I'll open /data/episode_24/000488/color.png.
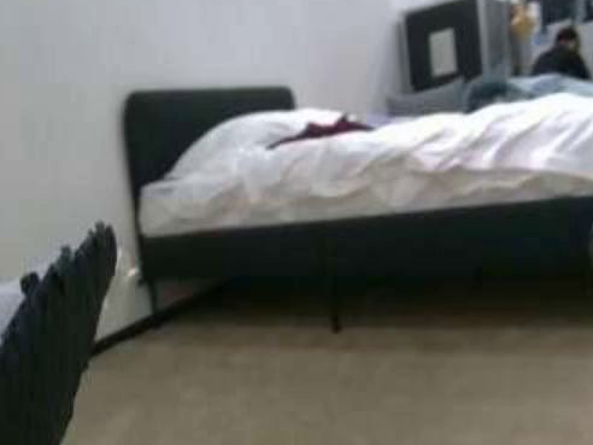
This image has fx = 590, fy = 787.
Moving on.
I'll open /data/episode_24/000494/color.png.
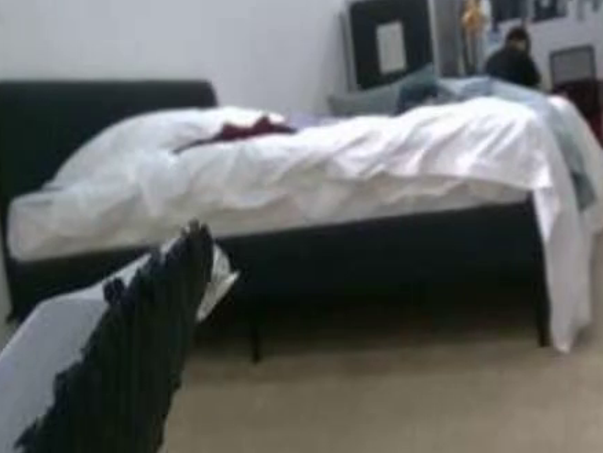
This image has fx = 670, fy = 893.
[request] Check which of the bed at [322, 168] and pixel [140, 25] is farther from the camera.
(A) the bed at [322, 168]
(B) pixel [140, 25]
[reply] (B)
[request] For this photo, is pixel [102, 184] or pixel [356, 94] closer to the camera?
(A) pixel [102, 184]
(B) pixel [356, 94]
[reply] (A)
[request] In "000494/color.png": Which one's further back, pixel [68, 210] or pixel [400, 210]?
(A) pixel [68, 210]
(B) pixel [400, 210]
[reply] (A)
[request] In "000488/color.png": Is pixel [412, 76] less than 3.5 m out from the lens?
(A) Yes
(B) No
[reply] (B)
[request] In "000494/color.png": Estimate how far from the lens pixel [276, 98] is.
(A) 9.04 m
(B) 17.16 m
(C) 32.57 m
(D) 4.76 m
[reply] (D)
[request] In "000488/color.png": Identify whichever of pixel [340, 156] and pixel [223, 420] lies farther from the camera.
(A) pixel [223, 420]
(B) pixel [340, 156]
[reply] (B)
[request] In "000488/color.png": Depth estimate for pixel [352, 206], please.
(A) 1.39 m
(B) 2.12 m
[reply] (B)
